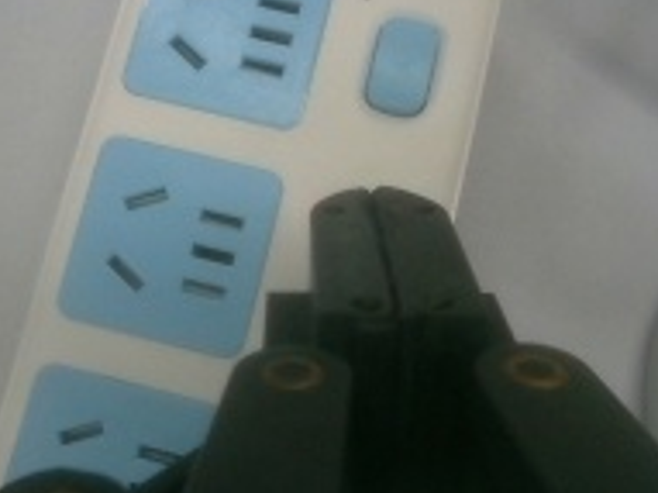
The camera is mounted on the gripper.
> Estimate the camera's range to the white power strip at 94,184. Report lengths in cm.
13.5cm.
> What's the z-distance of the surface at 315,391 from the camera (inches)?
2.8in.
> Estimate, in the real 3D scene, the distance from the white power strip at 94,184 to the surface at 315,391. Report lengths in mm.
81mm.
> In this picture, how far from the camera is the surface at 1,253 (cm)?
16.2cm.
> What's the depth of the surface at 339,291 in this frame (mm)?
84mm.
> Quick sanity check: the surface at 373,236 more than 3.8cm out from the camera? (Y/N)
Y.
